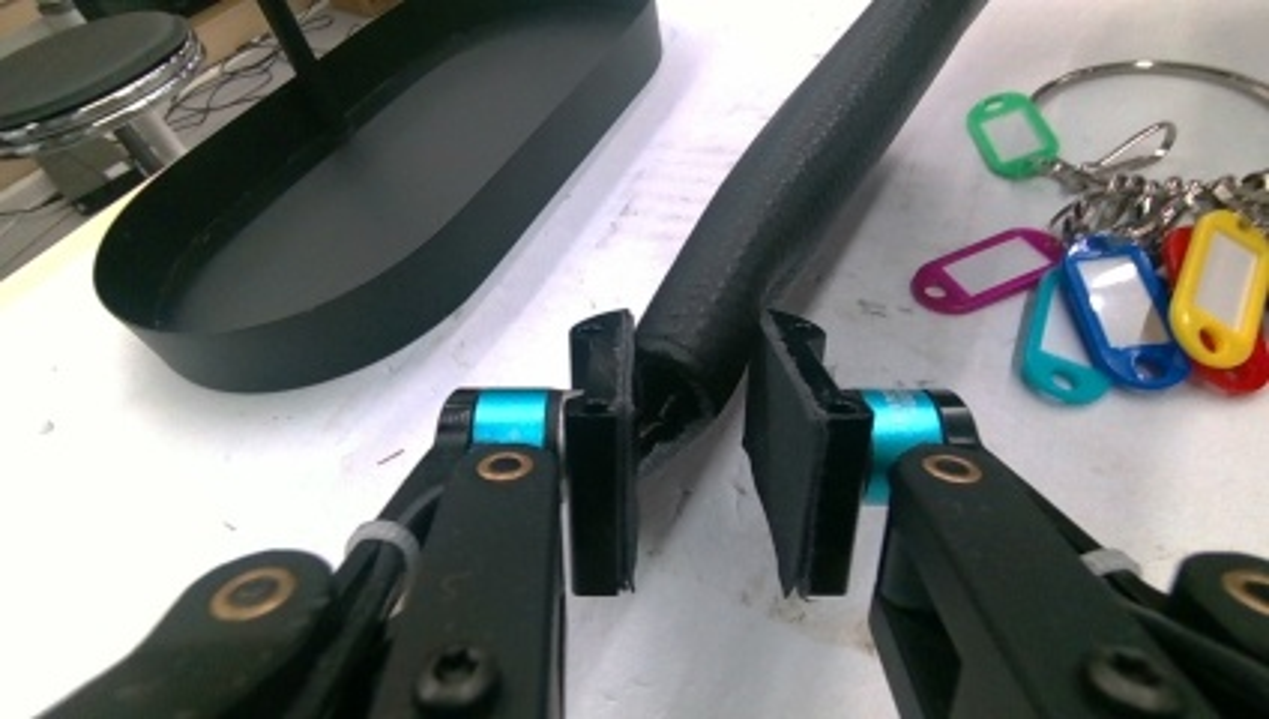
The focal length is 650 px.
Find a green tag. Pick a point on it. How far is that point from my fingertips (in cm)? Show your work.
Where the fingertips would meet: pixel (690, 402), depth ≈ 11.4 cm
Green tag: pixel (1016, 142), depth ≈ 23.3 cm
Forward = object depth - fingertip depth = 23.3 - 11.4 = 11.9 cm
Right of the fingertips ≈ 12.8 cm
Down from the fingertips ≈ -8.6 cm
Distance = sqrt(forward^2 + right^2 + down^2) = sqrt(11.9^2 + 12.8^2 + (-8.6)^2) = 19.5 cm
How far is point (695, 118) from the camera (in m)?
0.287
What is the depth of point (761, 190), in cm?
14.9
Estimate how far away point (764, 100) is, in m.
0.287
